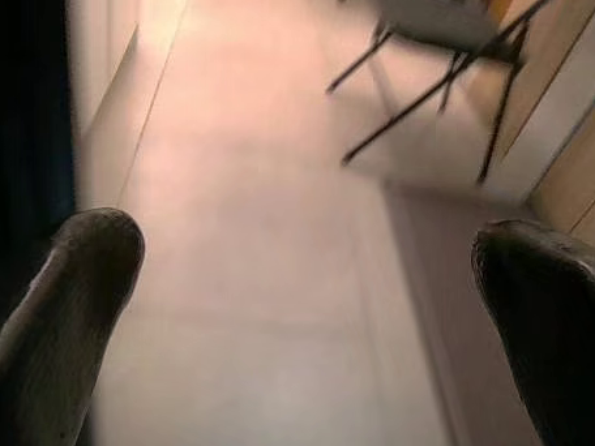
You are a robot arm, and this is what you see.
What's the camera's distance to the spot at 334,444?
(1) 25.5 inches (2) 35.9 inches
(2) 35.9 inches
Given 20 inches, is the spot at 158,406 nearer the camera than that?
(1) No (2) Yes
(1) No
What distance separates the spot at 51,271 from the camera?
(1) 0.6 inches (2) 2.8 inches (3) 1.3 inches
(2) 2.8 inches
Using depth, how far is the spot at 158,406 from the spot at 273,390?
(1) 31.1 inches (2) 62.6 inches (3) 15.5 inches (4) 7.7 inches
(4) 7.7 inches
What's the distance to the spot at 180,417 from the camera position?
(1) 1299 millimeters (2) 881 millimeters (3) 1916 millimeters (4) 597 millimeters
(2) 881 millimeters
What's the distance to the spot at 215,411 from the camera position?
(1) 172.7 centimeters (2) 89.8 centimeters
(2) 89.8 centimeters
